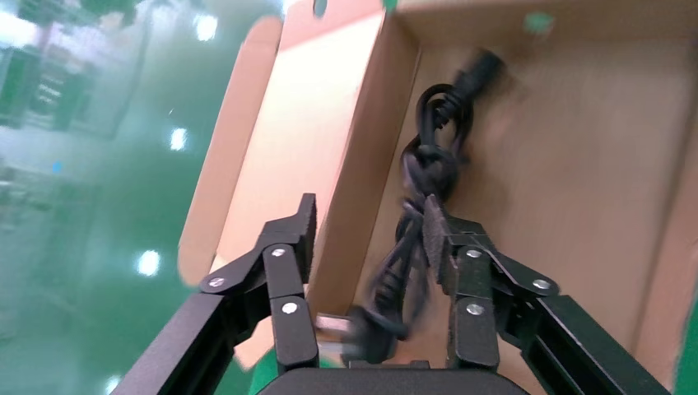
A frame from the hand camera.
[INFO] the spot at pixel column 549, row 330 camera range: 97 mm.
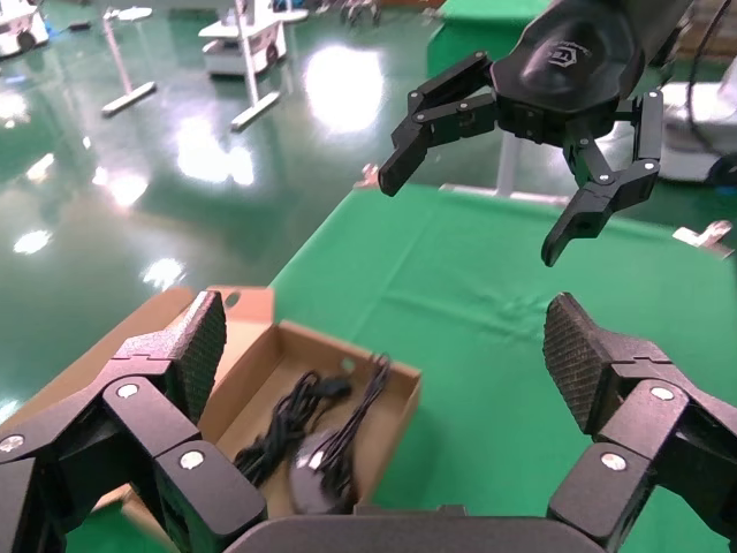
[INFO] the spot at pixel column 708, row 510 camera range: 102 mm.
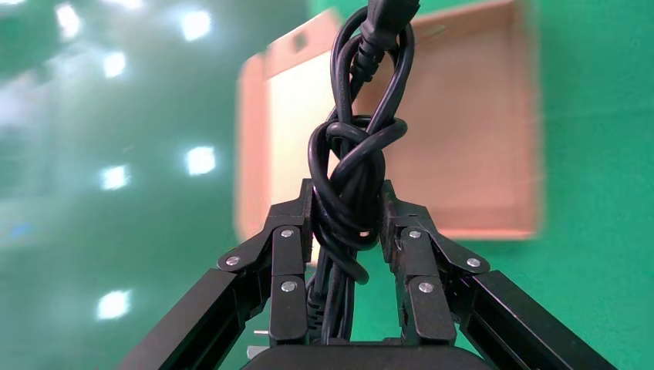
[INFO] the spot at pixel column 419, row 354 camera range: 70 mm.
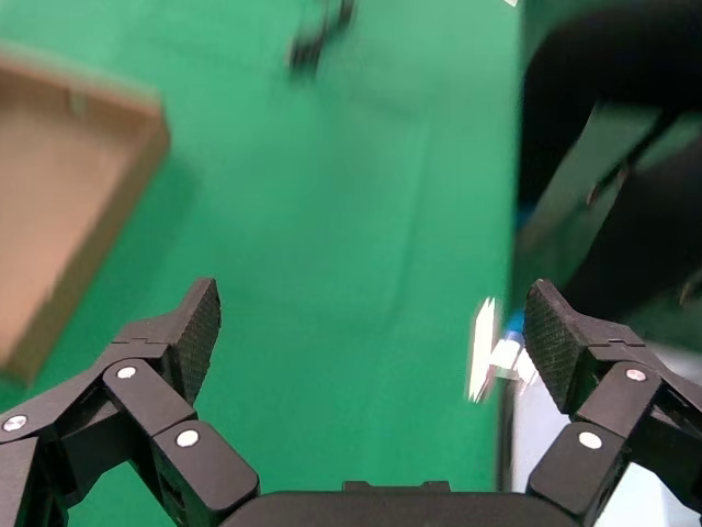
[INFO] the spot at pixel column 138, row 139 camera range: 390 mm.
